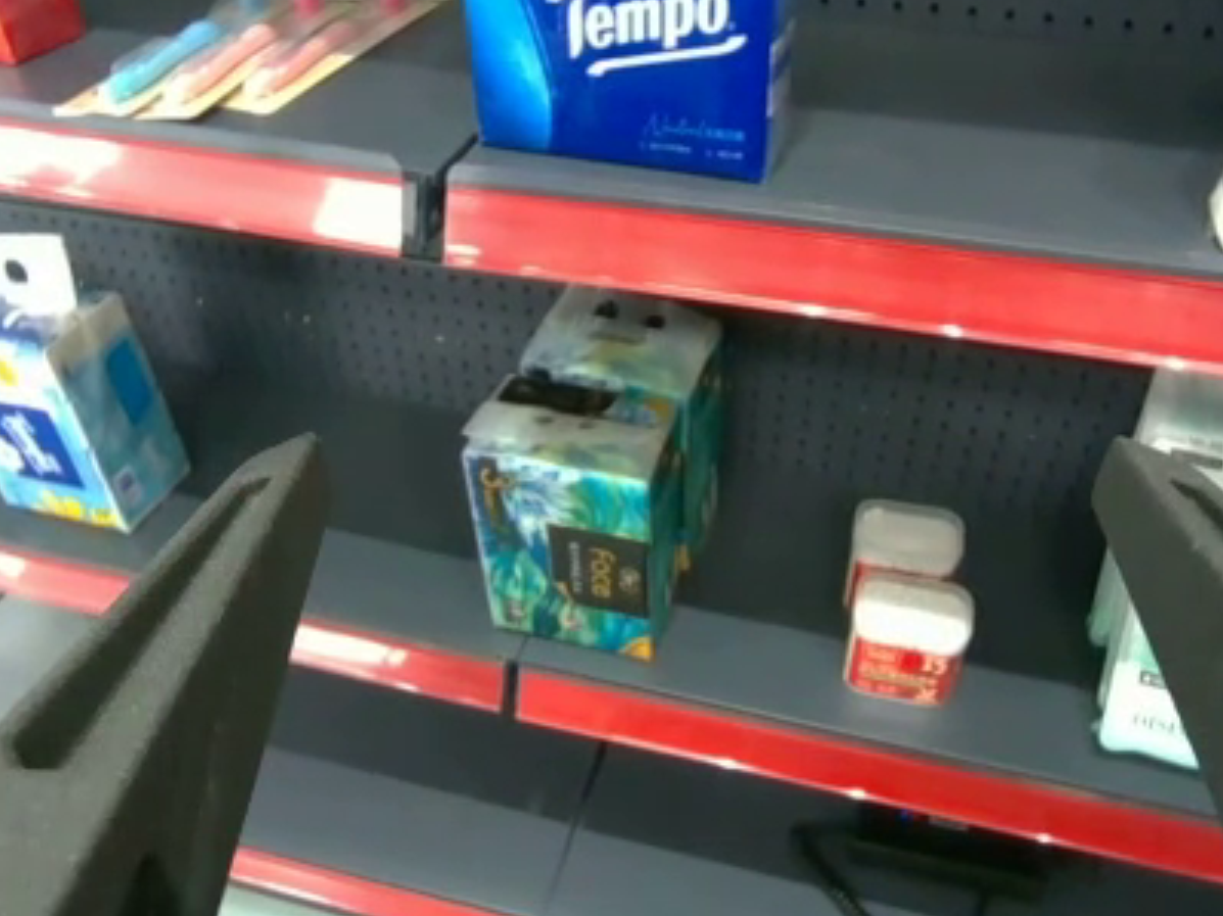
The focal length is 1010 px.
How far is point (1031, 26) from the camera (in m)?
0.638
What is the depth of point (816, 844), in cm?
101.8
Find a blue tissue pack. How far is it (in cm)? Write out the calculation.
Position in the image: (632, 38)
Edge pixels: (473, 62), (789, 62)
Span in the image = 789 − 473 = 316 px
True span ≈ 15.7 cm
Depth = focal length × true span ÷ span in the image = 1010 × 15.7 ÷ 316 = 50.2 cm
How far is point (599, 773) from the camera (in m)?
1.068
